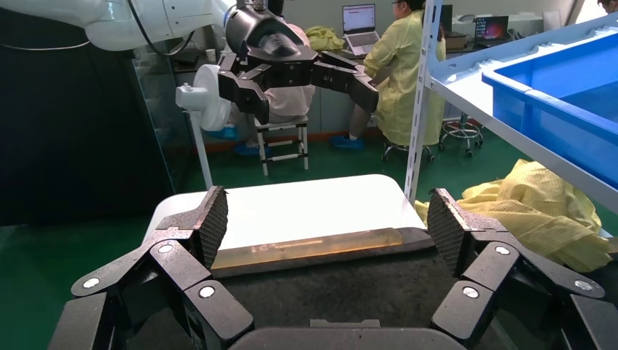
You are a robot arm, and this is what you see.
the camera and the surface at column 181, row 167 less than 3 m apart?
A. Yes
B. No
A
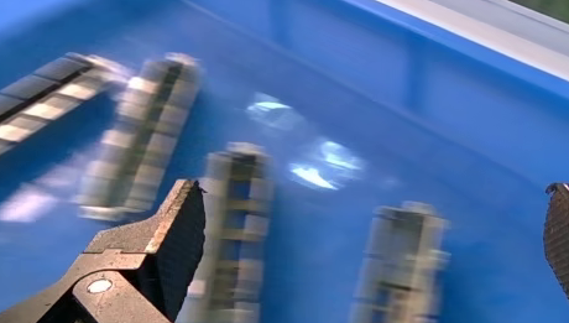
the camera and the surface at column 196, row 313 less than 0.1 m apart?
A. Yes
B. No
B
